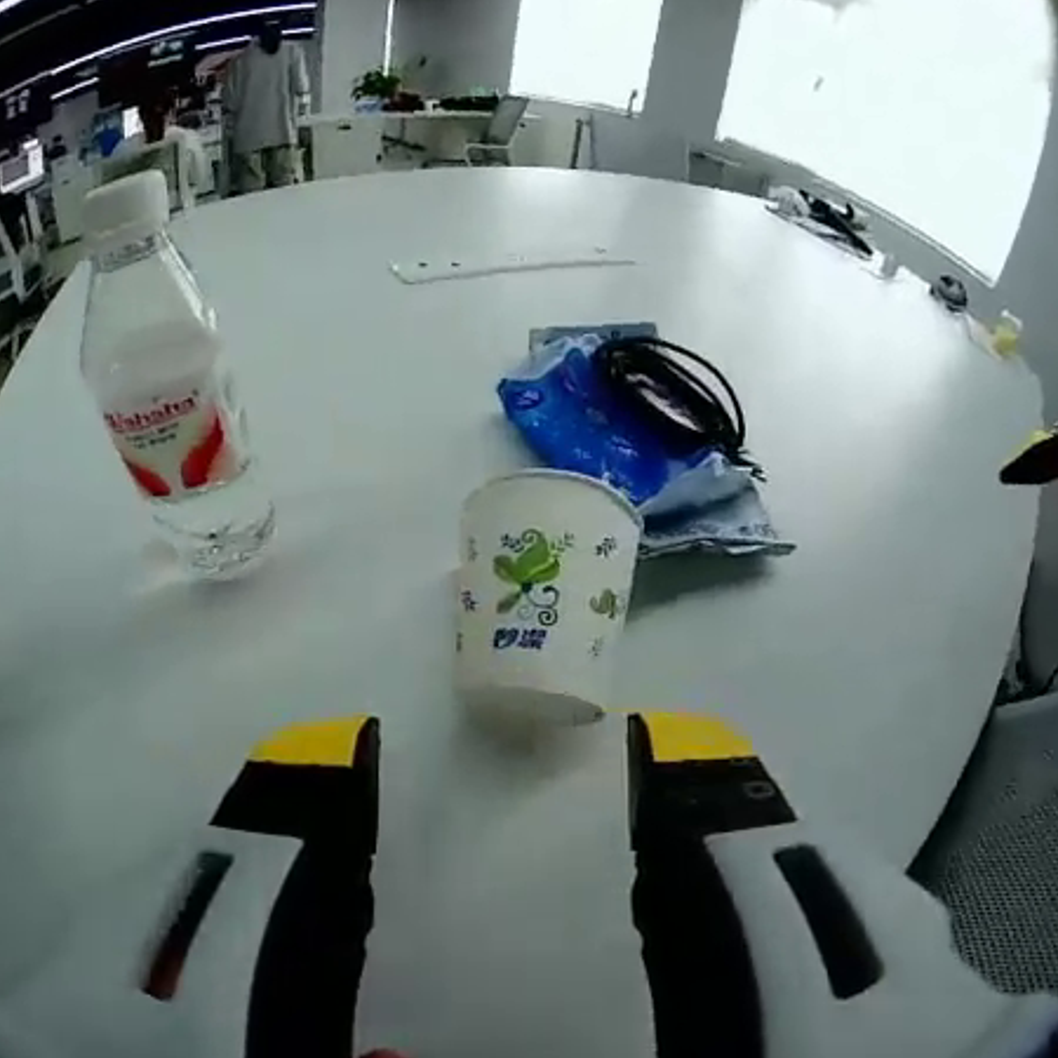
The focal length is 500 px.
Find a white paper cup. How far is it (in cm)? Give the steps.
Position in the image: (548, 534)
Endpoints: (459, 580), (626, 608)
Size in pixels = sqrt((626 - 459)^2 + (608 - 580)^2) = 169 px
Real size: about 6.0 cm
Depth = focal length * real size / size in pixels = 500 * 6.0 / 169 = 17.8 cm
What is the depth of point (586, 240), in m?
0.575
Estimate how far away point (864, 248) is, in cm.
115.2
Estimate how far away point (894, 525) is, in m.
0.280
